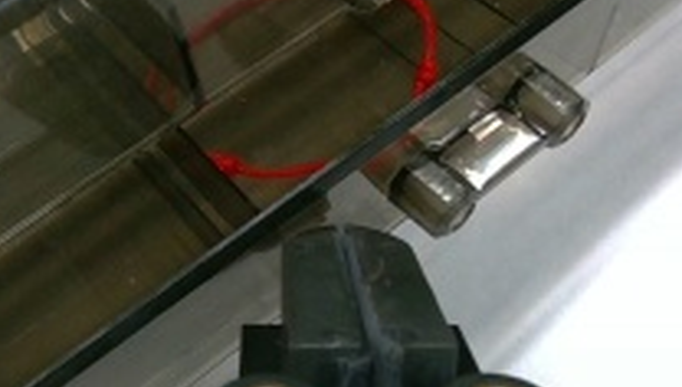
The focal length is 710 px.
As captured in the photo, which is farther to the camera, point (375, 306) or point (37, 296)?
point (37, 296)

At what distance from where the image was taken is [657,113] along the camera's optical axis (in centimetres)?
18.8

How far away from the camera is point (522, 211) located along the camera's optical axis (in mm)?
173

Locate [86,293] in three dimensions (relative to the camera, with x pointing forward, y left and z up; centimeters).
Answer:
(15.9, 5.8, -2.3)

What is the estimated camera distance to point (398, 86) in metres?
0.187

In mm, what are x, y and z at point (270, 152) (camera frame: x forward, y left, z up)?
(178, 18, 10)

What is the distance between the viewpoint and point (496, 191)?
176mm

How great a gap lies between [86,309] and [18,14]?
0.101 meters

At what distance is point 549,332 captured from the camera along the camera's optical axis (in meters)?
0.156

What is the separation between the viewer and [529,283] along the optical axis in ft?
0.534

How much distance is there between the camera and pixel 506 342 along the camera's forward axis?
15.5cm

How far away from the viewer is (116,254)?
16.4cm

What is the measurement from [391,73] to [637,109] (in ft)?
0.207

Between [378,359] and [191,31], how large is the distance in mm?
45

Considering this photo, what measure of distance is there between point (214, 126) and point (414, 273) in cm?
10.3

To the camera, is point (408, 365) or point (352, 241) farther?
point (352, 241)
